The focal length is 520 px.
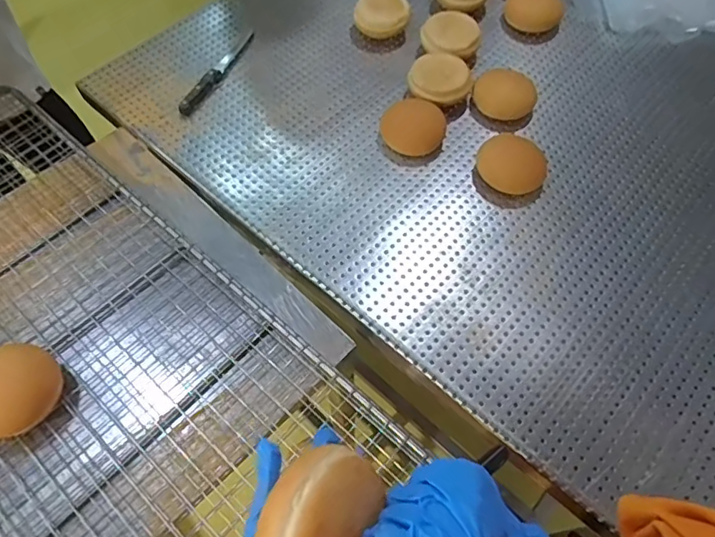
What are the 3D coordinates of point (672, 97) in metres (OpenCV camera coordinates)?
(0.521, -0.283, 0.855)

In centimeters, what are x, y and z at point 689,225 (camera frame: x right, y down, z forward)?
(46.8, -6.0, 72.8)

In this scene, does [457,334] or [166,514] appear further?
[457,334]

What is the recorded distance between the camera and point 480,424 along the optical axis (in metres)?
0.575

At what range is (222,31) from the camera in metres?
0.910

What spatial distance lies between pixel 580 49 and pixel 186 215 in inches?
29.38

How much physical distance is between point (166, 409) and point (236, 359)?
9.1 cm

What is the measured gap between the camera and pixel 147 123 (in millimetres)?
800

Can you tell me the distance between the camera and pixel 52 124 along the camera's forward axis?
2.565 feet

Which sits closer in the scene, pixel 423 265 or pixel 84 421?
pixel 84 421

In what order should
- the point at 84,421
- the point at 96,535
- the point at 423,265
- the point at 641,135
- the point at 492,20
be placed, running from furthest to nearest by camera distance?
the point at 492,20
the point at 641,135
the point at 423,265
the point at 84,421
the point at 96,535

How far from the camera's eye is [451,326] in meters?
0.635

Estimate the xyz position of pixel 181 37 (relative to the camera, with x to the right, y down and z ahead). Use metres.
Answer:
(-0.306, -0.401, 0.911)

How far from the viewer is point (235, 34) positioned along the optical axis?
90.4cm

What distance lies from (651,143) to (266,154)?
607mm

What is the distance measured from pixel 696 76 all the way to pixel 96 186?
0.956 metres

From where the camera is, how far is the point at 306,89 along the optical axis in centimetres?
86.4

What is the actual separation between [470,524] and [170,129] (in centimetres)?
71.2

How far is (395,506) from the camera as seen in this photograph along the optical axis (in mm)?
307

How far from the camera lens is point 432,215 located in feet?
2.411

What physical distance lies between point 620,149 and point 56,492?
88.4 cm

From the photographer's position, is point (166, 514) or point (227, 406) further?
point (227, 406)

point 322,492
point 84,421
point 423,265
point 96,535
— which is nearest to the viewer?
point 322,492
